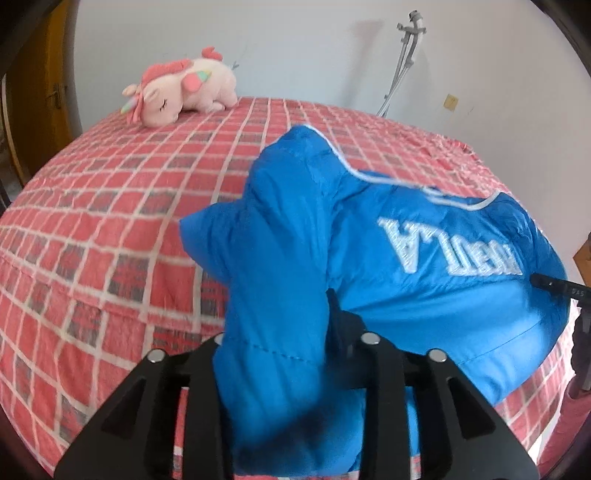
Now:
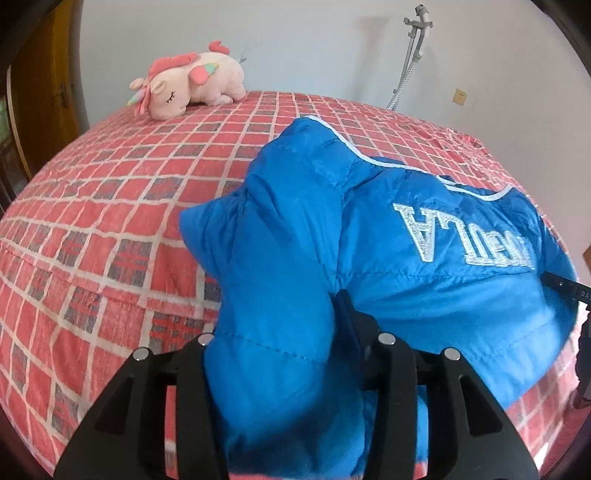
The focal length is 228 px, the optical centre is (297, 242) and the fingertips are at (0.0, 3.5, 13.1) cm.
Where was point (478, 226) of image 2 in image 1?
[462, 237]
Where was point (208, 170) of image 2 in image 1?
[201, 183]
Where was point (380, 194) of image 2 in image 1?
[366, 207]
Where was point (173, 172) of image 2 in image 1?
[166, 185]
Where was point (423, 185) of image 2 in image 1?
[407, 200]
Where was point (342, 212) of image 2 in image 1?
[332, 221]
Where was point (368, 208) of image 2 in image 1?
[356, 219]
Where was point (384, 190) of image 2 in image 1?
[370, 204]
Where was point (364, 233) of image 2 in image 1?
[353, 242]
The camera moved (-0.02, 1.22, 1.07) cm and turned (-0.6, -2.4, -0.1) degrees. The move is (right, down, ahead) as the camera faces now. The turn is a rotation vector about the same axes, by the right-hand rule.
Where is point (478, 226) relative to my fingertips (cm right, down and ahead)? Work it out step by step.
Same point in image 1: (462, 237)
Lens distortion: too large to triangulate
Depth by eye ≈ 17.0 cm
Right of the camera ≈ 17.8 cm
Down from the camera ≈ -1.6 cm
Offset = (right, down, depth) - fingertips = (17.8, -1.6, 17.0) - (0.0, 3.5, 13.1) = (17.8, -5.1, 3.9) cm
Would the fingertips close on that exact spot? no
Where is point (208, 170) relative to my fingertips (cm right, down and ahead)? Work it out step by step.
Same point in image 1: (201, 183)
Lens distortion: too large to triangulate
Depth by eye ≈ 25.5 cm
Right of the camera ≈ -10.9 cm
Down from the camera ≈ -8.9 cm
Offset = (right, down, depth) - fingertips = (-10.9, -8.9, 25.5) - (0.0, 3.5, 13.1) = (-10.9, -12.4, 12.4) cm
Would the fingertips close on that exact spot? no
